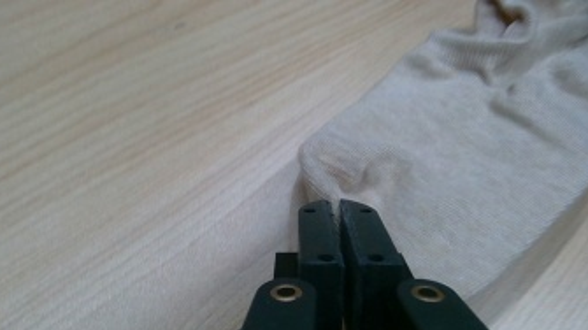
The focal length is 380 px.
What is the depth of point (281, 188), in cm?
14.5
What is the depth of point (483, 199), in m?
0.130
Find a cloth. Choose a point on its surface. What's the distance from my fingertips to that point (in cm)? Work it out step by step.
Where the fingertips would meet: at (329, 236), depth: about 11.4 cm
Cloth: at (471, 146), depth: about 14.7 cm
Forward = object depth - fingertip depth = 14.7 - 11.4 = 3.3 cm
Right of the fingertips: about 5.8 cm
Down from the fingertips: about -3.2 cm
Total distance = sqrt(forward^2 + right^2 + down^2) = sqrt(3.3^2 + 5.8^2 + (-3.2)^2) = 7.4 cm
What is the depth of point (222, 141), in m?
0.154
